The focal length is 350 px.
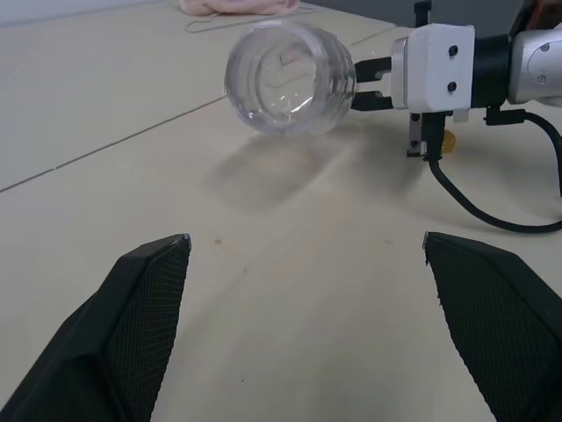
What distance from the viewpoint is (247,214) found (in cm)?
23.6

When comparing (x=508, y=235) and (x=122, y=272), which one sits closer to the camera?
(x=122, y=272)

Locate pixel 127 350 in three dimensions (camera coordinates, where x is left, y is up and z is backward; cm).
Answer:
(2.8, -2.5, -6.3)

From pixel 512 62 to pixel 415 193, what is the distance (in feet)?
0.34

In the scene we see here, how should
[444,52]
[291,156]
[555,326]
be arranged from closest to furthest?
[555,326] < [444,52] < [291,156]

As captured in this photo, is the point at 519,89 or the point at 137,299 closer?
the point at 137,299

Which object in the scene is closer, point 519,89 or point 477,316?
point 477,316

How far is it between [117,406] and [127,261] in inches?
1.11

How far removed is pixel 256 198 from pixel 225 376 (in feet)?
0.42

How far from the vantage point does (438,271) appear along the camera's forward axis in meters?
0.10

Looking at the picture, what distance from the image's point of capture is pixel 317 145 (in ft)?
1.00

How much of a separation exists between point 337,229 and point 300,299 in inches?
2.44

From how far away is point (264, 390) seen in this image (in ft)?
0.50

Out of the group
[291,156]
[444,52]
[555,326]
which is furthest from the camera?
[291,156]

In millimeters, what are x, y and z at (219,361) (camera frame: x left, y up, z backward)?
(27, -68, -160)

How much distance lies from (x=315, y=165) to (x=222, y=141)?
0.276ft

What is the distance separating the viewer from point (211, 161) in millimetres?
279

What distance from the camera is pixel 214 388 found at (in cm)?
15.1

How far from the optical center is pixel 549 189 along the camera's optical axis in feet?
0.87

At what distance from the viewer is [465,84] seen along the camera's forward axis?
21.2 cm

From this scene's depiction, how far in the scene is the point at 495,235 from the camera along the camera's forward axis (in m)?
0.23

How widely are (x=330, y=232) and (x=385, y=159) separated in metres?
0.10

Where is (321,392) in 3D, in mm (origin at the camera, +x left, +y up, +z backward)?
(-19, -79, -152)
